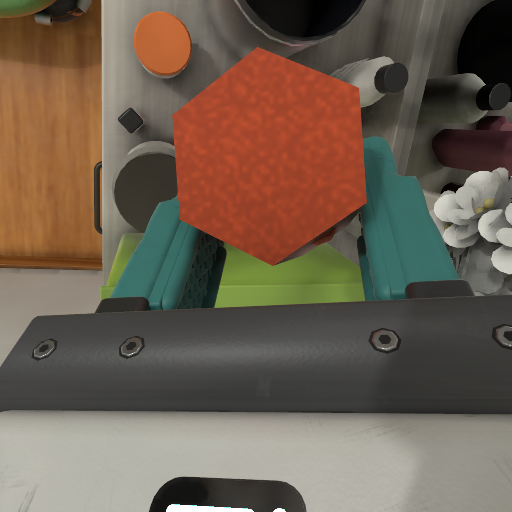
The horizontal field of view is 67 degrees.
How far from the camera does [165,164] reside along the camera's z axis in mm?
363

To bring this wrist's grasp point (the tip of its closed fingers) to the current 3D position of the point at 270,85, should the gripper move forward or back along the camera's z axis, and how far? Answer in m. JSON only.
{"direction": "back", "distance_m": 0.056}

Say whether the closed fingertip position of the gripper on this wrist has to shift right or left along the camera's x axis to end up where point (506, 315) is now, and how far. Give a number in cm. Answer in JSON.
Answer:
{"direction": "right", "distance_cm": 2.6}

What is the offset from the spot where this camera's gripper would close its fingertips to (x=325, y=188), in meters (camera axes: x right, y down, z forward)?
(0.004, 0.013, -0.058)

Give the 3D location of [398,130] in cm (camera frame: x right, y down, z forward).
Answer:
(16.9, -14.9, 45.5)

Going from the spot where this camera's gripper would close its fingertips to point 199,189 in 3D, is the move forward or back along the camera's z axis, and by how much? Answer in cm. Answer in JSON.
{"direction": "back", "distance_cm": 5.2}

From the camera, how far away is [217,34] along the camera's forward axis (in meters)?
0.45

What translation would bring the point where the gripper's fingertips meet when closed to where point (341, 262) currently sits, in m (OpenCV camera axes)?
(0.089, 0.037, 0.308)

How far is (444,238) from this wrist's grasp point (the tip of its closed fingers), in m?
0.16

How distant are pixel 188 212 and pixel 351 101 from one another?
48 mm

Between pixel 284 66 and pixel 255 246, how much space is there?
4.4 cm

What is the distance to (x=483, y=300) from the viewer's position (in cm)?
6.3

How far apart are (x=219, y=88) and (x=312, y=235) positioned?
44 mm

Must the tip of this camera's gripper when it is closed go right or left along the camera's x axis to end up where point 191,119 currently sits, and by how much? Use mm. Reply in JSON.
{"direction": "left", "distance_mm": 29}

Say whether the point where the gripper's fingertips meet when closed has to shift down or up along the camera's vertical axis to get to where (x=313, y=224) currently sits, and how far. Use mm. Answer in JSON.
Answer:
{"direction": "down", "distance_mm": 22}

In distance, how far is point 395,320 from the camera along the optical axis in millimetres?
63

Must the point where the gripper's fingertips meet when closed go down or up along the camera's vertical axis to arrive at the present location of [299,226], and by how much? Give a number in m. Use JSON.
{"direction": "down", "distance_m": 0.022}

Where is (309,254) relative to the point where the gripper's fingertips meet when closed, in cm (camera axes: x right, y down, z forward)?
(5.4, 2.8, 32.8)

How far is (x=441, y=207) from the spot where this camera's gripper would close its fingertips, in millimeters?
173

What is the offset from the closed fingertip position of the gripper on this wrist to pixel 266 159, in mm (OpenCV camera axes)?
(-10, 6, -55)
